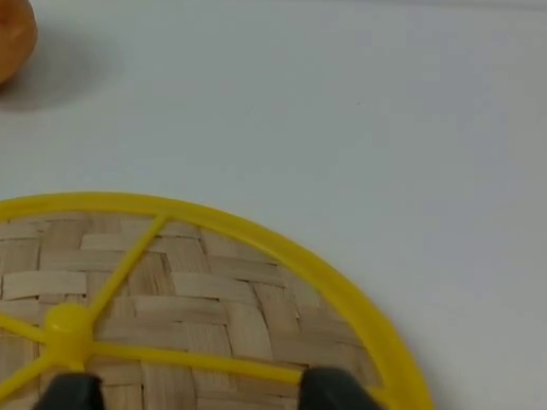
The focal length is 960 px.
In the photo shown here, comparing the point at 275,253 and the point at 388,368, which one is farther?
the point at 275,253

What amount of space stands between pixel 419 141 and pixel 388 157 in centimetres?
2.2

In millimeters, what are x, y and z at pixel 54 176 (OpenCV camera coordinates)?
(-97, -13, 420)

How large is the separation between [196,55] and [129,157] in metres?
0.107

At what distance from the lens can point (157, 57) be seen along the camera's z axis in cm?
51.7

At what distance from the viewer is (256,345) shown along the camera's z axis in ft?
1.004

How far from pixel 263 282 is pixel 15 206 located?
108 mm

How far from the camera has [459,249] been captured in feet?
1.312

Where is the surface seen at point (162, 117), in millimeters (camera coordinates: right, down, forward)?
(-54, -43, 467)

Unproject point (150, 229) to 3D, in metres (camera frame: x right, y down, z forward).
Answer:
(-0.047, 0.009, 0.361)

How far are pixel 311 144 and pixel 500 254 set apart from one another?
0.104 m

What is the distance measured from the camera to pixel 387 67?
524mm

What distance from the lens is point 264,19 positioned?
1.856ft

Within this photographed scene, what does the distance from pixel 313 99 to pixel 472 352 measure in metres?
0.183

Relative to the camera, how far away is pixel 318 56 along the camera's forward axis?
0.531 metres

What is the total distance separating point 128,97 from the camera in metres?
0.481

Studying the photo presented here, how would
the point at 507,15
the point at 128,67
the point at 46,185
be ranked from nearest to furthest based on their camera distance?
the point at 46,185, the point at 128,67, the point at 507,15

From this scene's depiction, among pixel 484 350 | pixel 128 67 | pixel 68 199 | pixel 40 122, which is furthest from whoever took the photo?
pixel 128 67

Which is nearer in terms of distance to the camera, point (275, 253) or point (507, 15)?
point (275, 253)

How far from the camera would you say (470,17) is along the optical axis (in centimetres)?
58.1

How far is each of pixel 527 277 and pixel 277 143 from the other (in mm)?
131

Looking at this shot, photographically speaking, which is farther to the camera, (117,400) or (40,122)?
(40,122)

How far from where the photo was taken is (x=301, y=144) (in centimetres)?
45.6
